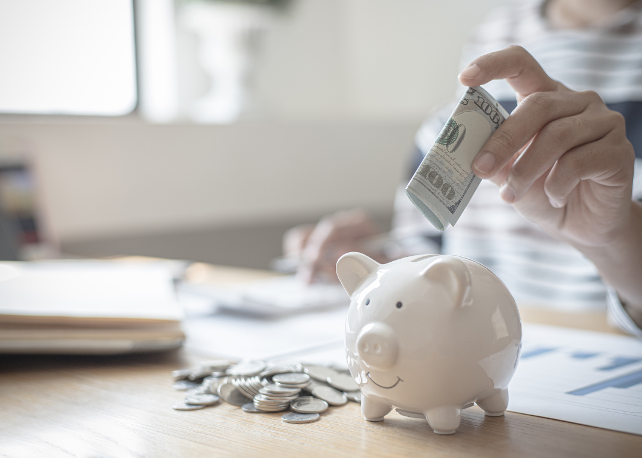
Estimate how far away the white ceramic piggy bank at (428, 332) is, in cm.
44.4
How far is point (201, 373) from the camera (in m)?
0.604
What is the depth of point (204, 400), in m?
0.536
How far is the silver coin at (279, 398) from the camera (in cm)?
51.2
